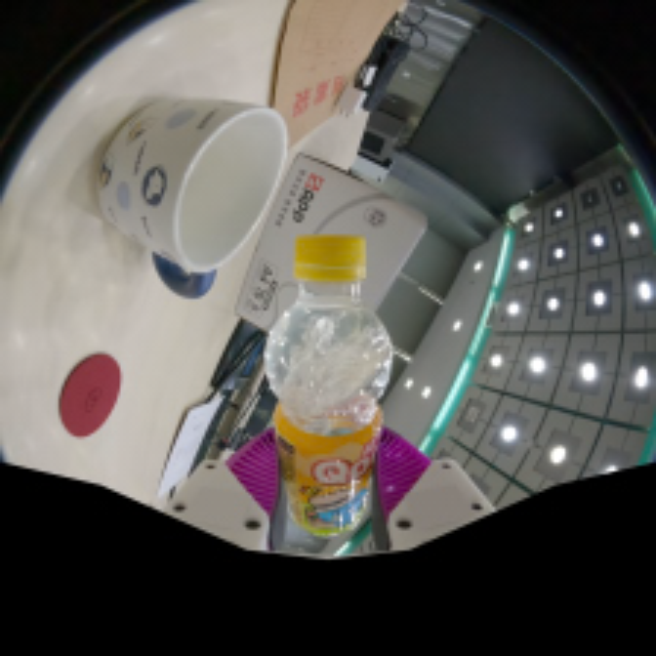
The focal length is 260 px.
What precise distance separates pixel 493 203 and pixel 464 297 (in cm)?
187.9

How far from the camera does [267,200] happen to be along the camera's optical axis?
0.152 meters

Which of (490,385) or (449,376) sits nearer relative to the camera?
(490,385)

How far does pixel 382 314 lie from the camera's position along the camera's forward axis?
521.9cm

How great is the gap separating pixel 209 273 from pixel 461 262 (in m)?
5.900

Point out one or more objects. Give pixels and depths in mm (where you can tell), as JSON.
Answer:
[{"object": "pale table", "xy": [89, 294]}, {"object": "red round sticker", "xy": [92, 390]}, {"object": "white paper cup", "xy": [185, 183], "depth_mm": 70}, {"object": "clear plastic bottle", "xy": [329, 382]}]

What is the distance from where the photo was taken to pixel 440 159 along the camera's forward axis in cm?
313.8

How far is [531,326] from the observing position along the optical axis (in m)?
2.236

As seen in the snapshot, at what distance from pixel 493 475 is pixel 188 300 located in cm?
268.3

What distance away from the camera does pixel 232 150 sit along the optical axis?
131mm

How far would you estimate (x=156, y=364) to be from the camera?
0.257m

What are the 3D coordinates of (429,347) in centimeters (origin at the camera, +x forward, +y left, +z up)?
(476.4, -197.8, -38.8)

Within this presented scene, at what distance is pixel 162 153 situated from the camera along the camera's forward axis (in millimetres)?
65

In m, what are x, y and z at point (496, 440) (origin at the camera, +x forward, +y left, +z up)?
(1.976, -1.702, -1.150)

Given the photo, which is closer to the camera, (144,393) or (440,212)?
(144,393)

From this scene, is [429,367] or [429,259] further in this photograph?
[429,259]

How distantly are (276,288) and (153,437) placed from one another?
33.6cm

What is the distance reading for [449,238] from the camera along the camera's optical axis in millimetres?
4725
